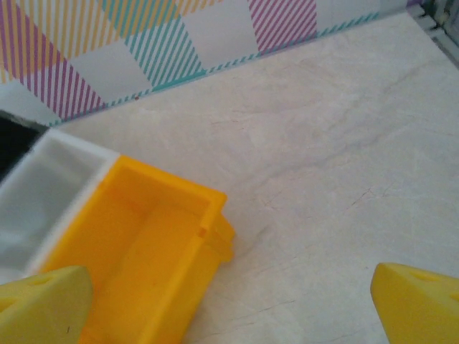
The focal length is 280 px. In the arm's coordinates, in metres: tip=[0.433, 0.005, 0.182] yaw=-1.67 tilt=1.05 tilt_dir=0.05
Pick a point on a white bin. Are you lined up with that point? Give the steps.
White bin: at (49, 193)
Where the gripper would land if lowered straight down: (282, 322)
Offset right in the picture ≈ -0.255 m
Offset up in the picture ≈ 0.139 m
Picture right, in the arm's axes = (cos(yaw), sin(yaw)) = (cos(-1.67), sin(-1.67)) = (-0.099, -0.995)
Picture up, in the arm's axes = (-sin(yaw), cos(yaw)) = (0.995, -0.099)
Move = offset right × picture right + offset up × picture up = -0.255 × (-0.099, -0.995) + 0.139 × (0.995, -0.099) = (0.164, 0.240) m
Goal = tip + move = (0.433, 0.005) + (0.164, 0.240) = (0.597, 0.245) m
Distance to move = √(0.164² + 0.240²) = 0.291 m
Lined up (within 0.02 m)? 0.291 ≥ 0.02, so no
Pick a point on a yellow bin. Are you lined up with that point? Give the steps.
Yellow bin: at (207, 236)
Where the gripper would land if lowered straight down: (282, 322)
Offset right in the picture ≈ -0.041 m
Offset up in the picture ≈ 0.052 m
Picture right, in the arm's axes = (cos(yaw), sin(yaw)) = (cos(-1.67), sin(-1.67)) = (-0.099, -0.995)
Picture up, in the arm's axes = (-sin(yaw), cos(yaw)) = (0.995, -0.099)
Move = offset right × picture right + offset up × picture up = -0.041 × (-0.099, -0.995) + 0.052 × (0.995, -0.099) = (0.056, 0.036) m
Goal = tip + move = (0.433, 0.005) + (0.056, 0.036) = (0.489, 0.041) m
Distance to move = √(0.056² + 0.036²) = 0.067 m
Lined up (within 0.02 m)? 0.067 ≥ 0.02, so no
